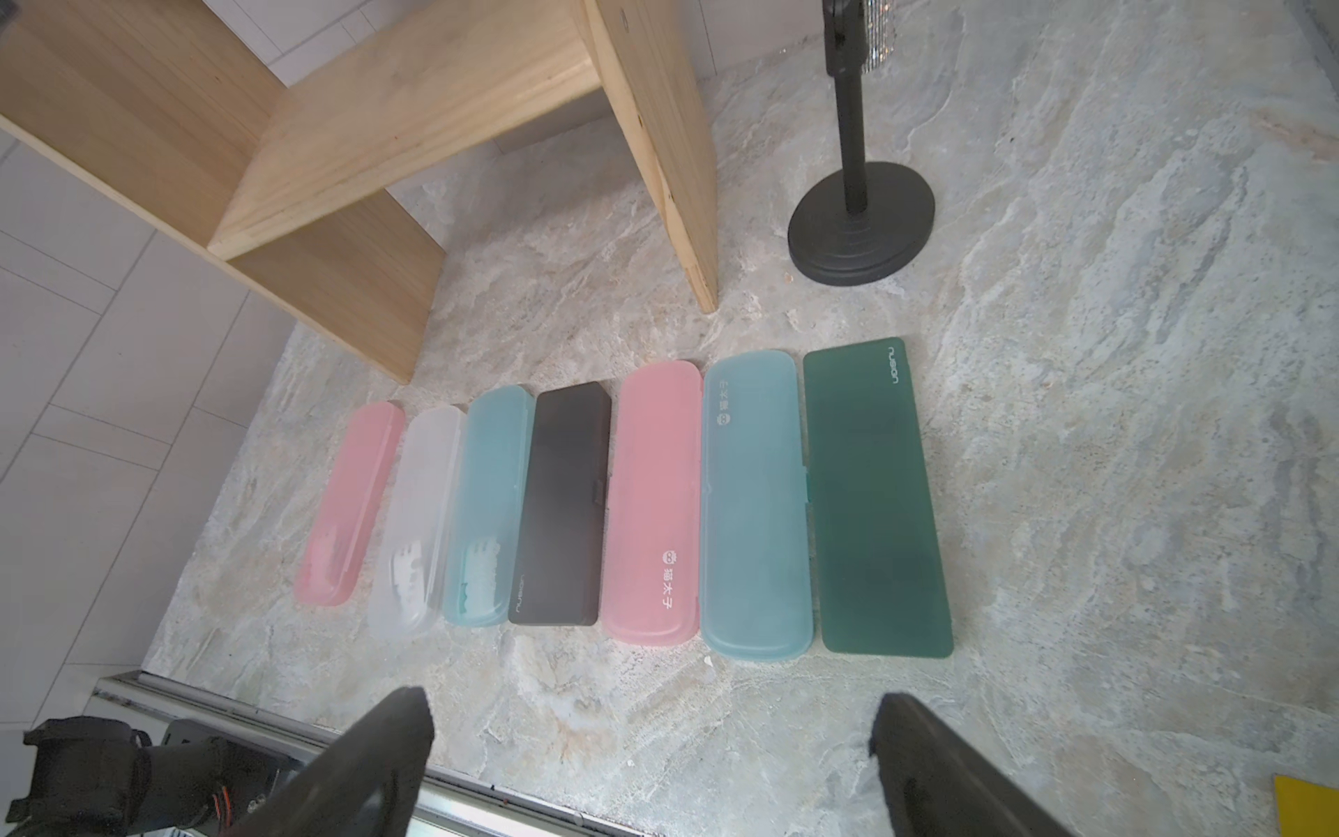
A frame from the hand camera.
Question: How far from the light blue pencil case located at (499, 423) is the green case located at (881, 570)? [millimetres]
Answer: 358 millimeters.

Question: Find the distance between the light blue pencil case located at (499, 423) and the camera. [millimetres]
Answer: 472 millimeters.

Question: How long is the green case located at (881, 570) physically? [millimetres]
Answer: 192 millimeters.

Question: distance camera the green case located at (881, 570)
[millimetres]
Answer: 288 millimeters.

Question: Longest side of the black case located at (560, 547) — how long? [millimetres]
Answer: 193 millimeters.

